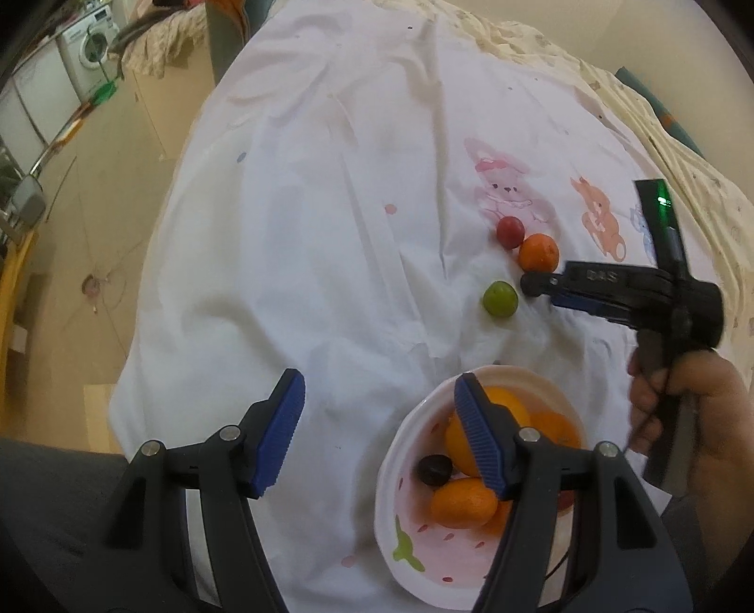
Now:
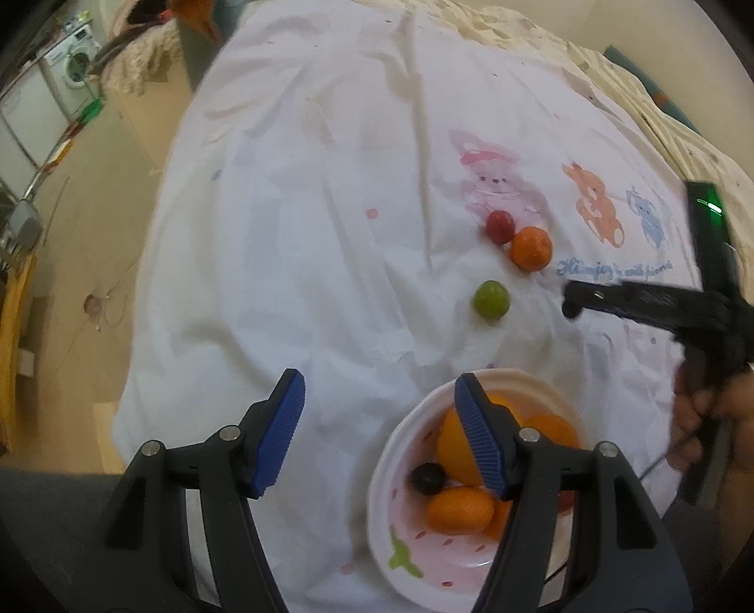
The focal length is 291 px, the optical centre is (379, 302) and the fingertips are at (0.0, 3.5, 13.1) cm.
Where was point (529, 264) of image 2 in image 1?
[536, 268]
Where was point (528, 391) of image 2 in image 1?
[532, 389]
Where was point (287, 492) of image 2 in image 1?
[292, 477]
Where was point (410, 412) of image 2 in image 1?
[418, 403]
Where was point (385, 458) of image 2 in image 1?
[393, 448]
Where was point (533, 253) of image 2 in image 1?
[541, 258]
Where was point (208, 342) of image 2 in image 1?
[223, 321]
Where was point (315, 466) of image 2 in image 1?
[324, 451]
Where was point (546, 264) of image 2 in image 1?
[552, 270]
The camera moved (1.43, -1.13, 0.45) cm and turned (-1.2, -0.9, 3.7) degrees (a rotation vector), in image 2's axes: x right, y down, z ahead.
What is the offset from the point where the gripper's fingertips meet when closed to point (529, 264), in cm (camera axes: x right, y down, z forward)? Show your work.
Match in image 1: (536, 268)
Lens distortion: too large to triangulate
Depth by eye ≈ 24.4 cm
Right of the camera ≈ 14.0 cm
Down from the camera ≈ -3.6 cm
From the fingertips = (right, down, depth) − fingertips = (14.0, -3.6, 24.4) − (0.0, 3.5, 13.1) = (14.0, -7.1, 11.3) cm
Between the fingers? no
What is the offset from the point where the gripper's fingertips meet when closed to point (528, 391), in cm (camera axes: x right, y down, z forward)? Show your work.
Match in image 1: (532, 389)
Lens distortion: large, but it has little effect on this depth
With the camera's turn undone = (532, 389) rotated by (1.2, 0.9, -3.7) degrees = (542, 373)
Disparity in y = 373 − 391 = -18 px
Pixels from centre = 373 − 302 = 71 px
Depth = (focal length × move down − pixels from centre × move ahead) / disparity = (291 × (-1.13) − 71 × 0.45) / (-18) = (-328.83 − 31.95) / (-18) = -360.78 / (-18) = 20.0 cm
Right of the camera ≈ 11.7 cm
Down from the camera ≈ 7.0 cm
From the fingertips = (right, down, depth) − fingertips = (11.7, 7.0, 20.0) − (0.0, 3.5, 13.1) = (11.7, 3.5, 6.9) cm
Between the fingers? no
